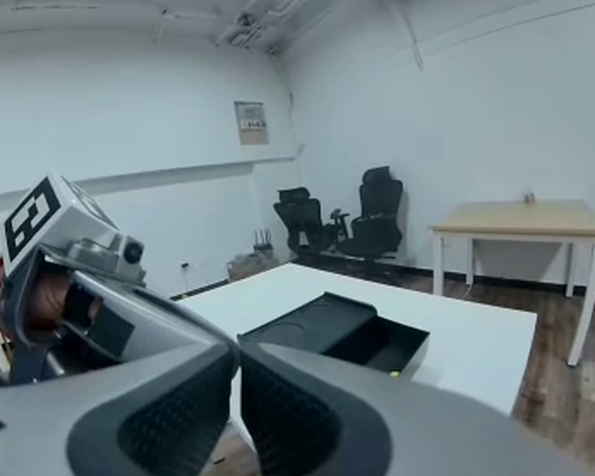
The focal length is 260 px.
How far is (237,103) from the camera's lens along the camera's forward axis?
8.770 ft

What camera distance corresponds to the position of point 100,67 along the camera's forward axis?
1621 mm

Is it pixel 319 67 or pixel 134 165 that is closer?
pixel 134 165

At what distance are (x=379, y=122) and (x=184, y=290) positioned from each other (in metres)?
2.60

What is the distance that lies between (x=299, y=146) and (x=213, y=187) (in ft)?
4.30

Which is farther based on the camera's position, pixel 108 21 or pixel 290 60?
pixel 290 60

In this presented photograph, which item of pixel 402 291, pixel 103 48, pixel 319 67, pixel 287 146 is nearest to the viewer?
pixel 402 291

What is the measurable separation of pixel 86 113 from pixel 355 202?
284.6 centimetres

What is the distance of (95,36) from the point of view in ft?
5.00

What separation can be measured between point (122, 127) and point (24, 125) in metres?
0.88

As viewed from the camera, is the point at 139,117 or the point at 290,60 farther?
the point at 290,60

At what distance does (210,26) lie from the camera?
2.20 metres

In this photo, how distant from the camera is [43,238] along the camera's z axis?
10.2 cm

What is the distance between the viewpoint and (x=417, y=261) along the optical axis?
8.359ft

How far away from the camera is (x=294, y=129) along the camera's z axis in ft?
10.62

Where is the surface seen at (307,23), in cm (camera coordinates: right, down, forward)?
(25.4, -248.2, 251.6)

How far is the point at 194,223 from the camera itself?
2.49 meters

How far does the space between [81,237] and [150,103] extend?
259.0cm

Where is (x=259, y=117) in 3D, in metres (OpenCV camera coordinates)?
(-0.406, -1.450, 2.897)

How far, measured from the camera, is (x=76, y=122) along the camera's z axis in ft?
5.12

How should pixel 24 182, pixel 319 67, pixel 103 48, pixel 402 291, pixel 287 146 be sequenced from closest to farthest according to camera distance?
pixel 402 291, pixel 24 182, pixel 103 48, pixel 319 67, pixel 287 146

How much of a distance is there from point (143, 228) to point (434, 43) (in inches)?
121.82

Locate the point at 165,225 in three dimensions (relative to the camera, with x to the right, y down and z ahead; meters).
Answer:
(-1.263, -0.114, 2.274)
